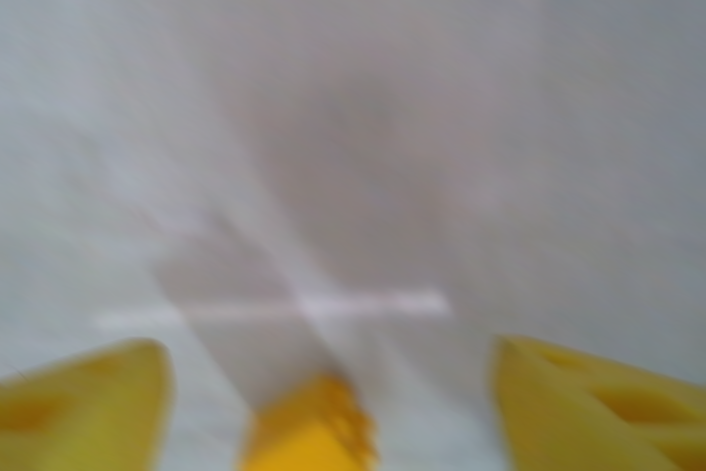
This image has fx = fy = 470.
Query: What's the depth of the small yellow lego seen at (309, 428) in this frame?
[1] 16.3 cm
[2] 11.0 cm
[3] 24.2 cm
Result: 1
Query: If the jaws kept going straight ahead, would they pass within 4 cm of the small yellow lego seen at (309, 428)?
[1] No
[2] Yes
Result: 1
